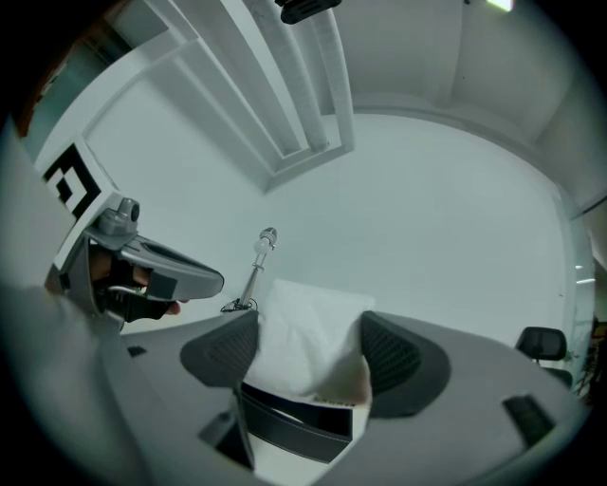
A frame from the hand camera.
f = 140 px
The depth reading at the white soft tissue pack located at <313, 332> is 86mm.
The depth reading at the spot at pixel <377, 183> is 703mm.
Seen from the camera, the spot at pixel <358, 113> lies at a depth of 946mm.
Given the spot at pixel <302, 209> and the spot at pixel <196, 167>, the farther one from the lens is the spot at pixel <302, 209>.
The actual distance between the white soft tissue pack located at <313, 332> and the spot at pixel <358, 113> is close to 1505mm.
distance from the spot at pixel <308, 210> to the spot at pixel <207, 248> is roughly 586mm
